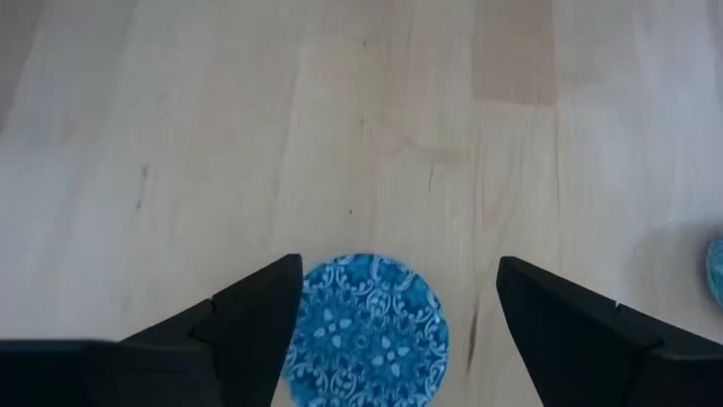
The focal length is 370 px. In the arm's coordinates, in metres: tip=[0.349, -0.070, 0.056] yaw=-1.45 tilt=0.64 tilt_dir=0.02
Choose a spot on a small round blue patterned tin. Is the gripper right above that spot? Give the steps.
Small round blue patterned tin: pixel (367, 356)
Spot straight below the gripper: (387, 279)
Gap right in the image ≈ -0.007 m
Gap up in the image ≈ -0.026 m
Image right, in the arm's axes = (cos(yaw), sin(yaw)) = (cos(-1.45), sin(-1.45)) = (0.121, -0.993)
Image up, in the arm's axes = (-sin(yaw), cos(yaw)) = (0.993, 0.121)
Move = gap right * image right + gap up * image up = -0.007 * (0.121, -0.993) + (-0.026) * (0.993, 0.121) = (-0.027, 0.004) m
New position = tip + move = (0.349, -0.070) + (-0.027, 0.004) = (0.322, -0.066) m
Length of the move = sqrt((-0.027)^2 + 0.004^2) = 0.027 m
Lined up (within 0.02 m)? 0.027 >= 0.02, so no
